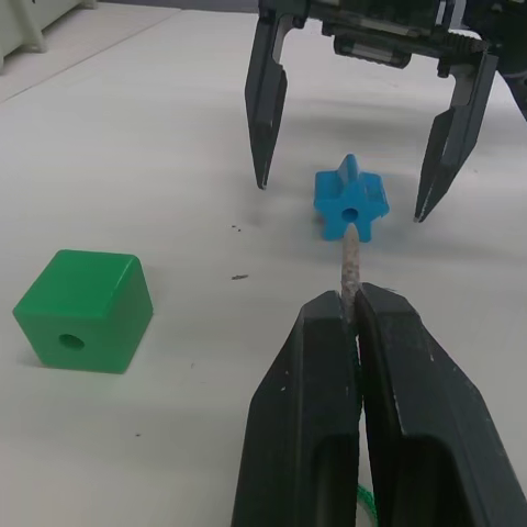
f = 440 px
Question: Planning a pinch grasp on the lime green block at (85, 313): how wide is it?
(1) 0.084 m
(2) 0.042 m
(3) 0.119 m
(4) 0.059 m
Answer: (2) 0.042 m

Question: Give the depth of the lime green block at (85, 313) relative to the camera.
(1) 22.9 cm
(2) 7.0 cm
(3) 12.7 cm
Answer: (3) 12.7 cm

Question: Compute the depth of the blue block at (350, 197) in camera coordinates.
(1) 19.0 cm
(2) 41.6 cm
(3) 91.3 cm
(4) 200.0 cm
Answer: (1) 19.0 cm

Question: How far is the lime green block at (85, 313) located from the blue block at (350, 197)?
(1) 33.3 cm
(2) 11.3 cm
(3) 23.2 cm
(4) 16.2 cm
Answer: (2) 11.3 cm

